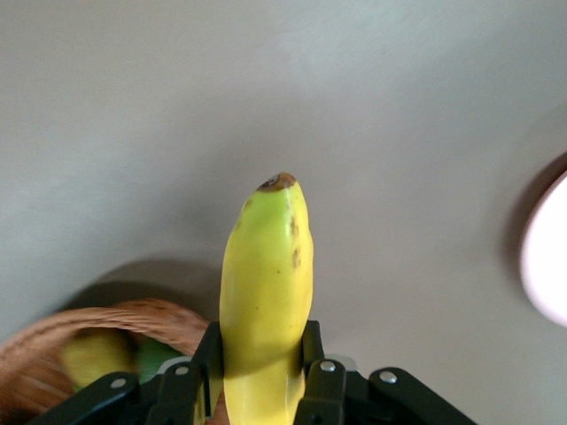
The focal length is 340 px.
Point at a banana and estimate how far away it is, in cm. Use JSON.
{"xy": [267, 282], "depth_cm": 12.6}
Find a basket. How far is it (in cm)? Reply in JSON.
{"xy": [34, 381], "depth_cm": 34.9}
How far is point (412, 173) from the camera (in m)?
0.30
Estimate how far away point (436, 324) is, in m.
0.36
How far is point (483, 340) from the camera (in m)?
0.37
